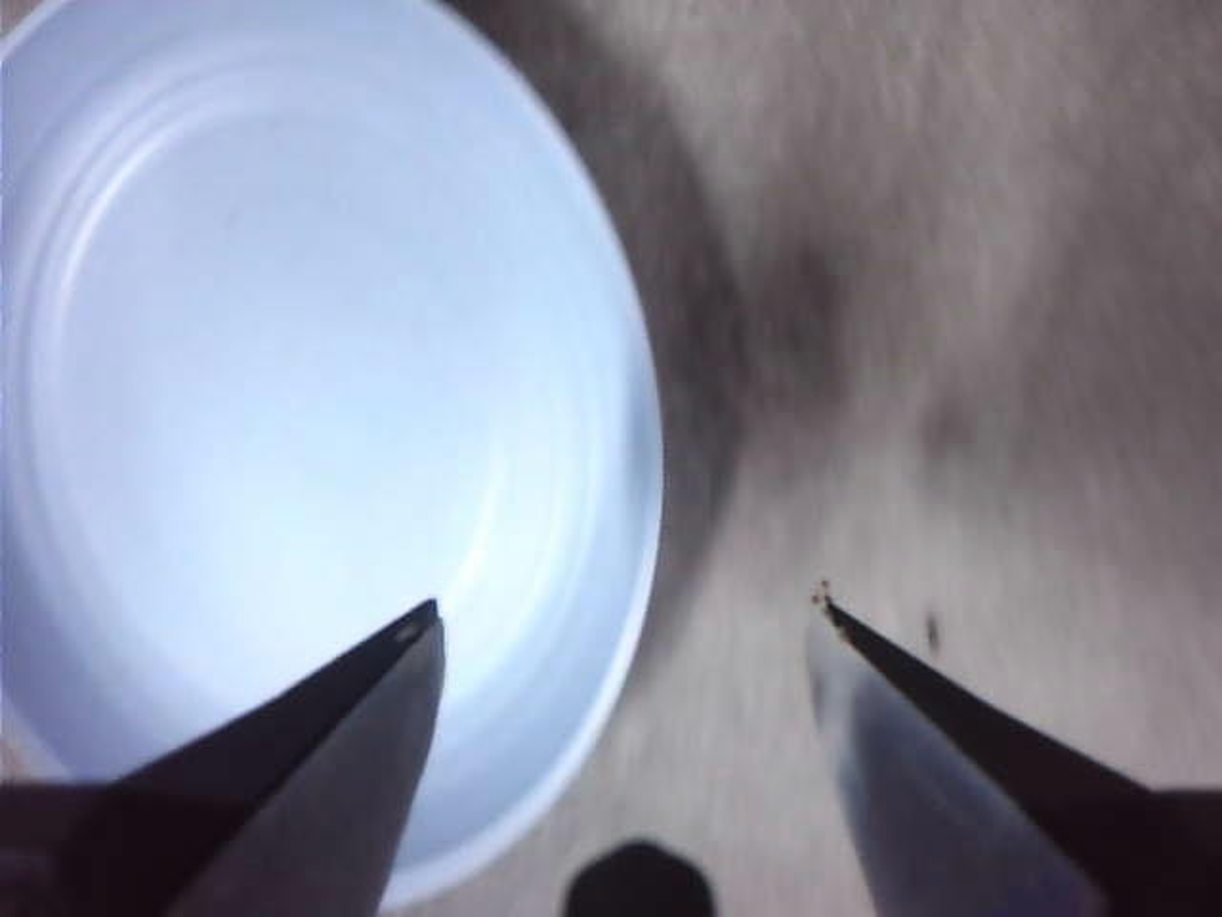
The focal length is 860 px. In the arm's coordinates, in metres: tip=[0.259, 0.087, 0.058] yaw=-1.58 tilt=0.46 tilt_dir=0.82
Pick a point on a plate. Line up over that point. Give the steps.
Plate: pixel (329, 371)
Spot straight below the gripper: (702, 567)
Error right in the picture ≈ -0.089 m
Error up in the picture ≈ 0.039 m
Picture right, in the arm's axes = (cos(yaw), sin(yaw)) = (cos(-1.58), sin(-1.58)) = (-0.009, -1.000)
Picture up, in the arm's axes = (-sin(yaw), cos(yaw)) = (1.000, -0.009)
Move = error right × picture right + error up × picture up = -0.089 × (-0.009, -1.000) + 0.039 × (1.000, -0.009) = (0.040, 0.089) m
Target = tip + move = (0.259, 0.087) + (0.040, 0.089) = (0.299, 0.176) m
Distance to move = √(0.040² + 0.089²) = 0.098 m
Lined up before the move (within 0.02 m)? 0.098 ≥ 0.02, so no
